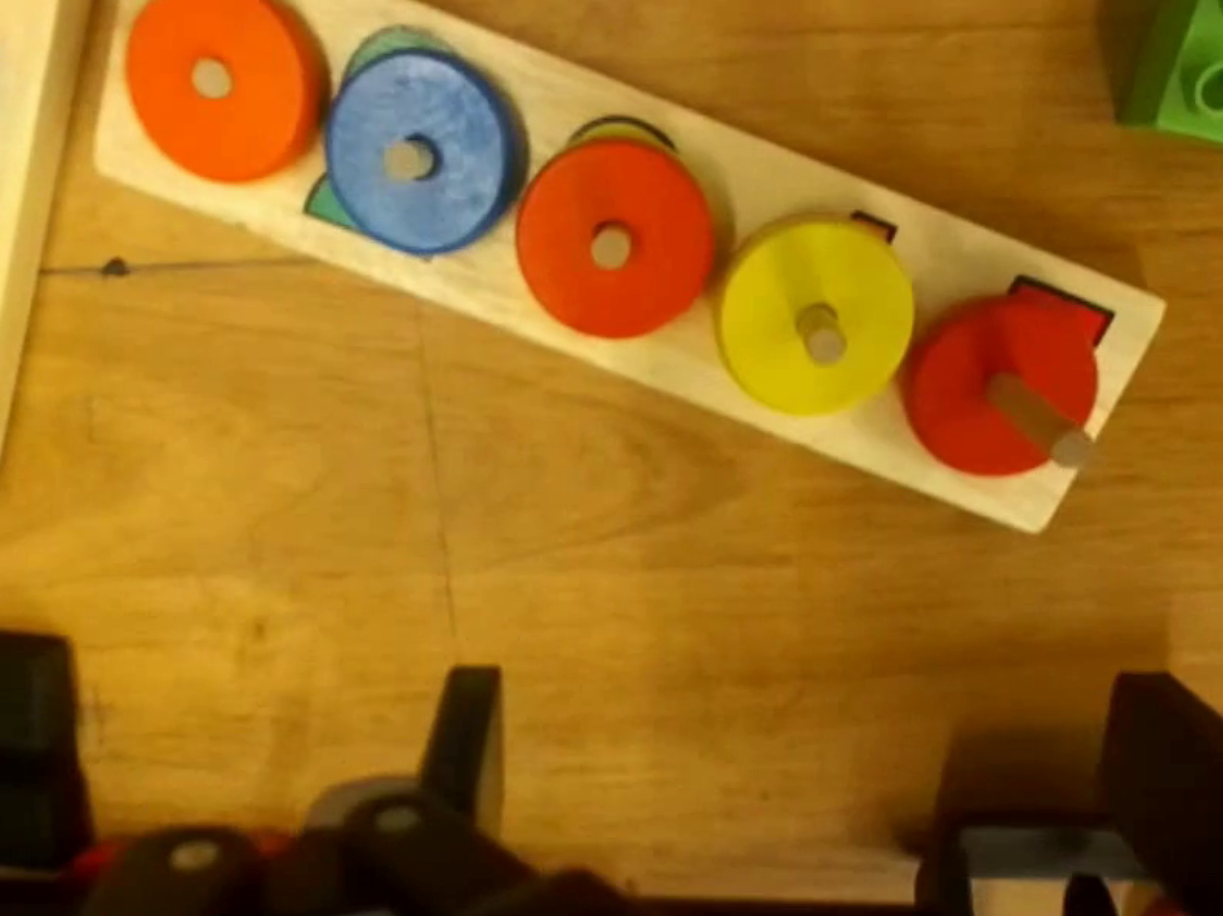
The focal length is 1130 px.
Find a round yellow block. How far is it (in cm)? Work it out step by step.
Position in the image: (814, 310)
Endpoints: (717, 316), (914, 316)
Size in pixels = 914 - 717 = 197 px
Real size: about 3.8 cm
Distance from the camera = focal length * real size / size in pixels = 1130 * 3.8 / 197 = 21.8 cm
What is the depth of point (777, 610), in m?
0.268
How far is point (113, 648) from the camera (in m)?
0.289
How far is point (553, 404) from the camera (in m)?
0.255
